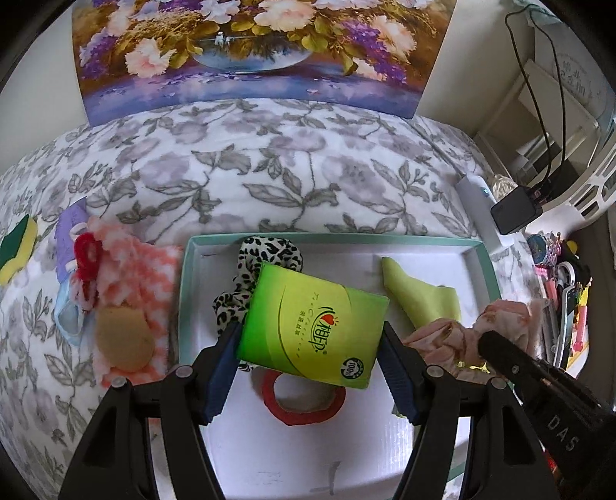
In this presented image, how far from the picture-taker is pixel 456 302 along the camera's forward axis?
0.641ft

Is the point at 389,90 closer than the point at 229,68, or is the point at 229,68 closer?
the point at 229,68

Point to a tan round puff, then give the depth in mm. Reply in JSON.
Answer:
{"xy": [123, 339], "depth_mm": 119}

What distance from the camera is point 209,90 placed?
0.859 feet

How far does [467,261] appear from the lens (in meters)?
0.231

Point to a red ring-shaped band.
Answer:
(304, 400)

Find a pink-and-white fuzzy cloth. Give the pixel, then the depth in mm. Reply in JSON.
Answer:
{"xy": [135, 269], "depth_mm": 148}

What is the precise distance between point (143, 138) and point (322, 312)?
1.072ft

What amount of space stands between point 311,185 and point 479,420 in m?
0.233

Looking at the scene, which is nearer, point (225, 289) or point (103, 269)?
point (103, 269)

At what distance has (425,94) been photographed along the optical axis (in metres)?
0.329

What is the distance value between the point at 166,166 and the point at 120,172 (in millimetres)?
80

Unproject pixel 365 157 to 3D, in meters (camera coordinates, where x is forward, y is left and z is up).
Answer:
(0.262, -0.071, 0.130)

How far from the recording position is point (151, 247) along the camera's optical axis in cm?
16.6

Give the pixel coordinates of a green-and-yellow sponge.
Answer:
(17, 250)

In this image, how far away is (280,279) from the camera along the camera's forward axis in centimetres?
10.2

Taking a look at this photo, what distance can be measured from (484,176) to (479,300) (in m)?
0.268

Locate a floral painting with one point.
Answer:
(246, 50)

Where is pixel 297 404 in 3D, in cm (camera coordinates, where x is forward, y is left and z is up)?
(15.3, 0.7, -10.3)

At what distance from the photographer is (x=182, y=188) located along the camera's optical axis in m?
0.209

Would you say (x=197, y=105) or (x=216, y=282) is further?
(x=197, y=105)

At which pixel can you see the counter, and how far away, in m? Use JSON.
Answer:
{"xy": [293, 173], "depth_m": 0.236}

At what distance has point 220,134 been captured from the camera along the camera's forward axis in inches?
9.72
